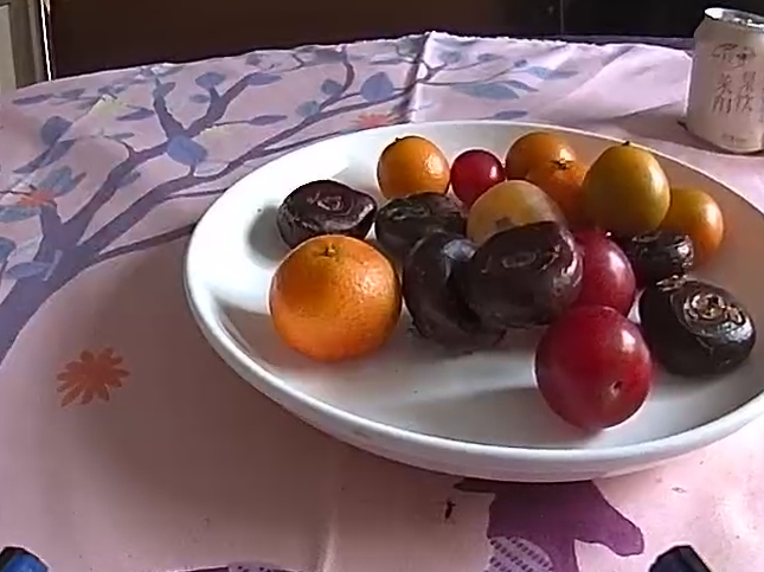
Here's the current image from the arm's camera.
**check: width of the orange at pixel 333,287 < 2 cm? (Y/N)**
N

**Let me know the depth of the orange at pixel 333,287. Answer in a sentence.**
The orange at pixel 333,287 lies at roughly 24.5 cm from the camera.

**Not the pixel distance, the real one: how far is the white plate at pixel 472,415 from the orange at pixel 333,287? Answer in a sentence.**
The orange at pixel 333,287 lies at a distance from the white plate at pixel 472,415 of about 6.3 cm.

